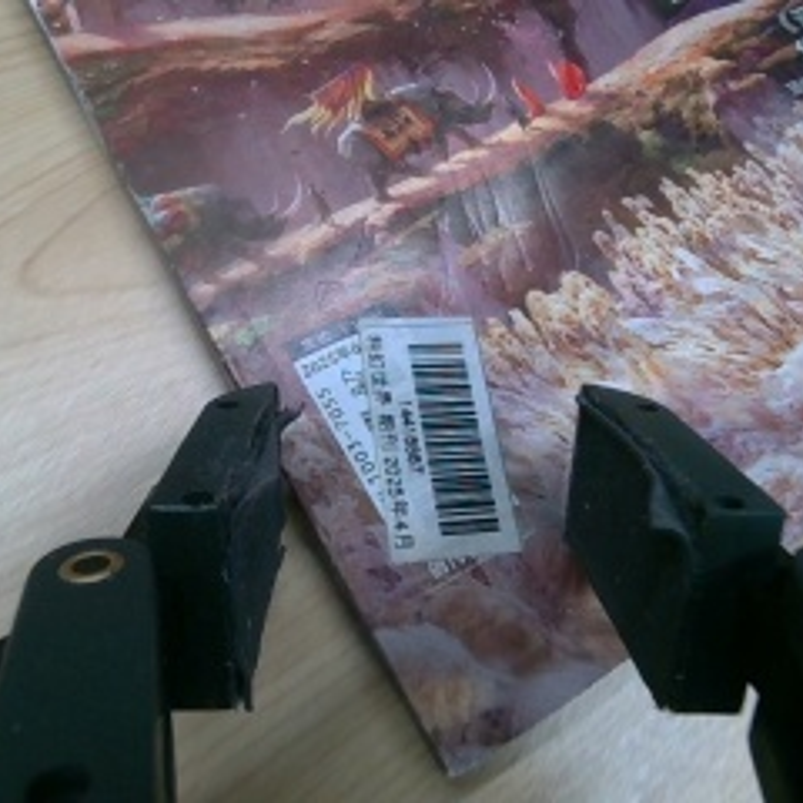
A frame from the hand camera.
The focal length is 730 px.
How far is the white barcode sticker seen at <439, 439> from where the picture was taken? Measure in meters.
0.099
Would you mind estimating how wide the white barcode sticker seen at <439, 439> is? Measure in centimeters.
1.6
